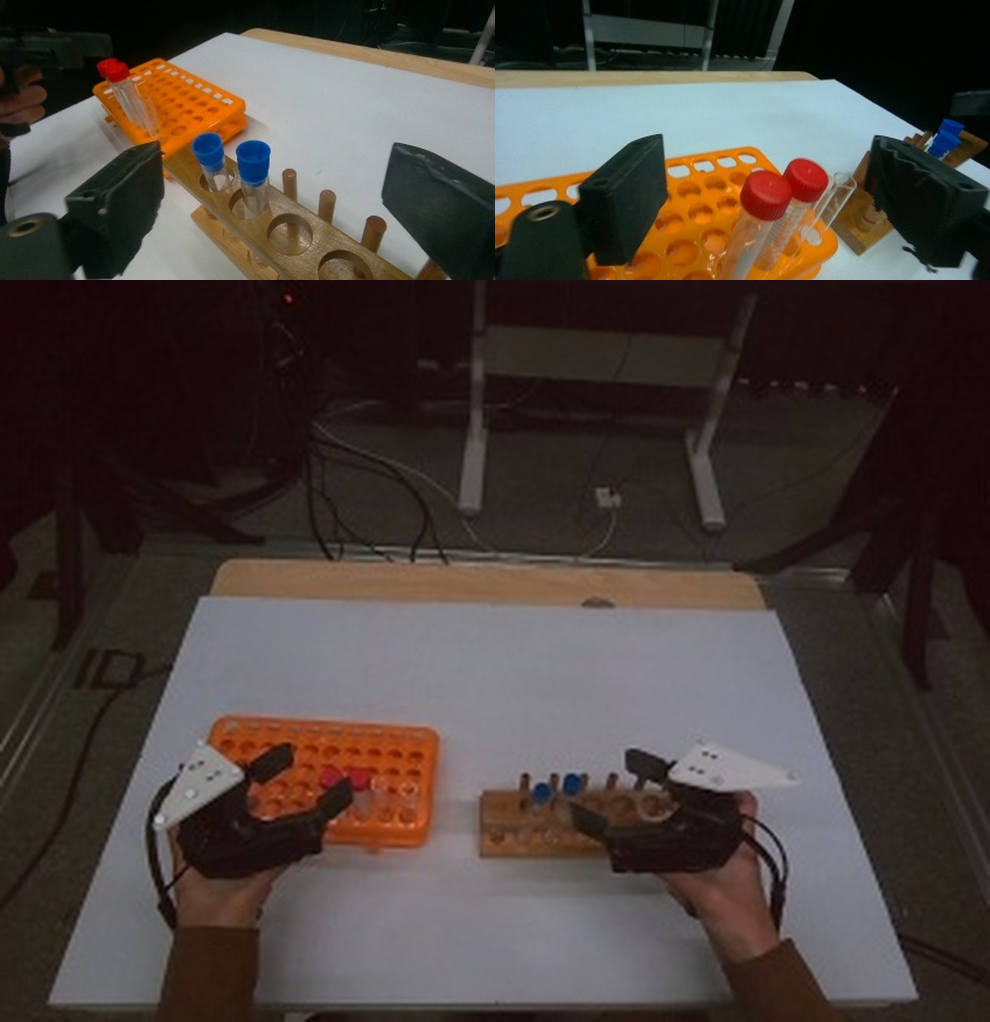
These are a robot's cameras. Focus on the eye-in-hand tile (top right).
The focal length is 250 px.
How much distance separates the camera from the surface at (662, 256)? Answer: approx. 14.6 cm
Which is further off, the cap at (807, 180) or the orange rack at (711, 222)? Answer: the orange rack
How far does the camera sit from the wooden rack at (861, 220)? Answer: approx. 24.5 cm
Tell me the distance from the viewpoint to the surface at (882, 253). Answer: approx. 24.9 cm
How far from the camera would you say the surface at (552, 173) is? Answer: approx. 22.9 cm
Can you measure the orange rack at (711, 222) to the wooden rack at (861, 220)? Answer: approx. 15.5 cm
